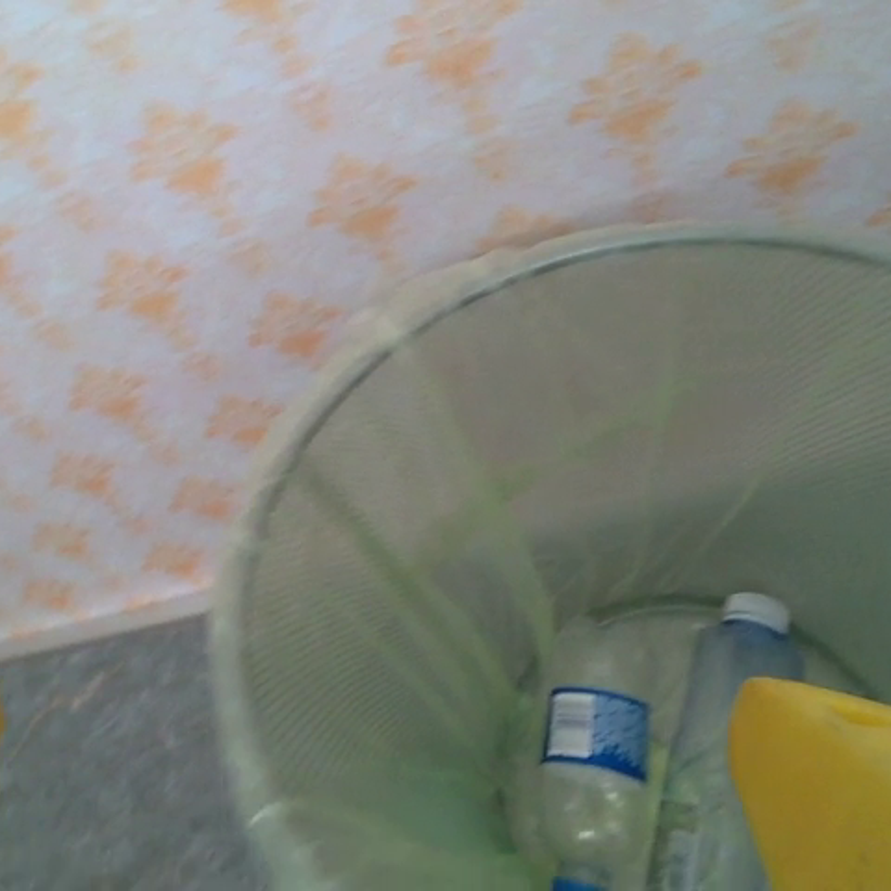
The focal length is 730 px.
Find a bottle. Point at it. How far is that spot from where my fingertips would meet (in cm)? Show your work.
Where the fingertips would meet: at (366, 712), depth ≈ 9.3 cm
Bottle: at (593, 808), depth ≈ 37.3 cm
Forward = object depth - fingertip depth = 37.3 - 9.3 = 28.0 cm
Right of the fingertips ≈ 11.8 cm
Down from the fingertips ≈ 15.6 cm
Total distance = √(forward² + right² + down²) = √(28.0² + 11.8² + 15.6²) = 34.2 cm
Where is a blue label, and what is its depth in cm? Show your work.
Pixel: (598, 728)
Opposite edges: (549, 721), (647, 740)
Apparent size = √((647 - 549)² + (740 - 721)²) = 100 px
Actual size ≈ 5.3 cm
Depth = focal length × actual size / apparent size = 730 × 5.3 / 100 = 38.7 cm
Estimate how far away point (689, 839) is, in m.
0.371
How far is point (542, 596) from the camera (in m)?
0.429
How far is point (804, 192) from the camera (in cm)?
38.6
